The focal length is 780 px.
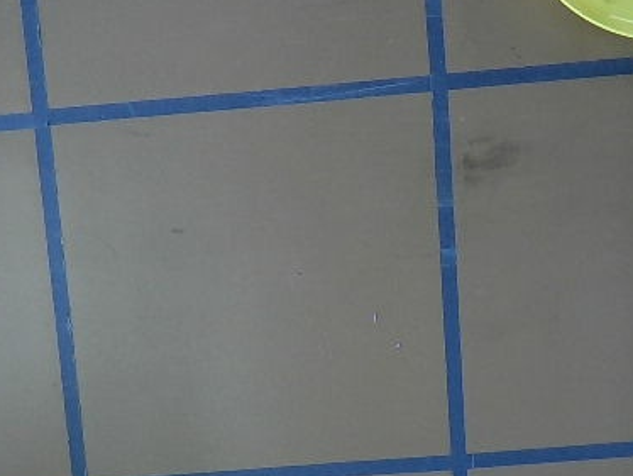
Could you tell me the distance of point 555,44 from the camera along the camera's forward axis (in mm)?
477

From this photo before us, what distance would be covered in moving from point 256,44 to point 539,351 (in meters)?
0.258

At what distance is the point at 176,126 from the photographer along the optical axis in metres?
0.477

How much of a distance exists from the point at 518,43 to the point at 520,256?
129mm

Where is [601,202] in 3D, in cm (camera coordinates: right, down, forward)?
(17.4, -2.2, 48.7)

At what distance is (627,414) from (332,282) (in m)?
0.205

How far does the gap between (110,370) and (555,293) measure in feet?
0.932

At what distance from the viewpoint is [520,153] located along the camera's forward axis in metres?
0.483

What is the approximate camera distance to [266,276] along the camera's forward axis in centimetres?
48.8

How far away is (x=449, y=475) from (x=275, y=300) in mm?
159

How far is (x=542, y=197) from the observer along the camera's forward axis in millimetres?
486

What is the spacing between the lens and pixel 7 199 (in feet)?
1.574

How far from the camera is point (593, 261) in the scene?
0.491 metres

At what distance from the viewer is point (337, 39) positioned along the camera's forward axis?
18.64 inches

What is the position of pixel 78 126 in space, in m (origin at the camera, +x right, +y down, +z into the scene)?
(-0.146, -0.069, 0.476)

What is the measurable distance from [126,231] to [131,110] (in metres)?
0.074

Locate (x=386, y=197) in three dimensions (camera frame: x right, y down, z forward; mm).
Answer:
(43, -25, 484)

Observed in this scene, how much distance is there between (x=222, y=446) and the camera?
0.499m
